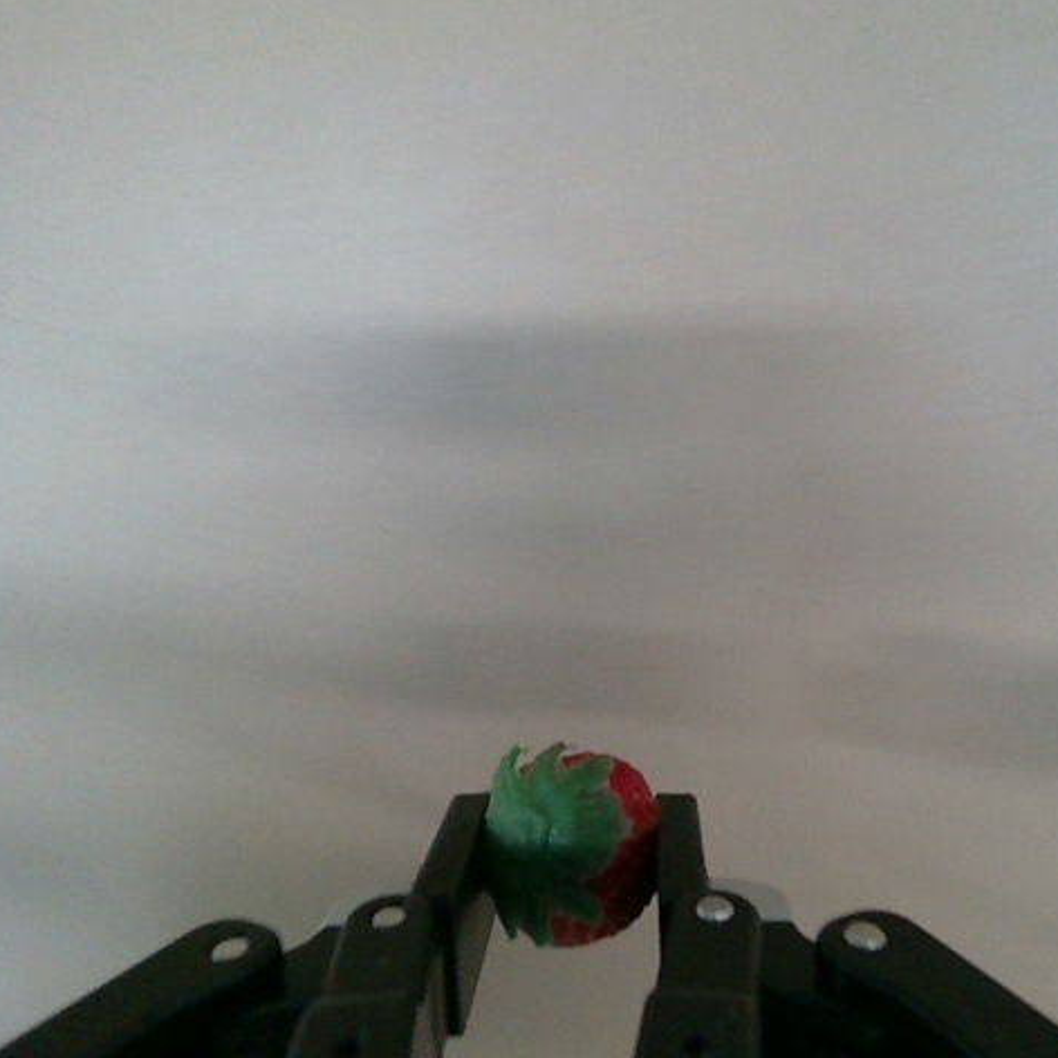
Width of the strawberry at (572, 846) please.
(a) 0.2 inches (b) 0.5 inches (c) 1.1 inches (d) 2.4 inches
(c) 1.1 inches

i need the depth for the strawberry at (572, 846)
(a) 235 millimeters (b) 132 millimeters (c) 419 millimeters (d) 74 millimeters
(b) 132 millimeters

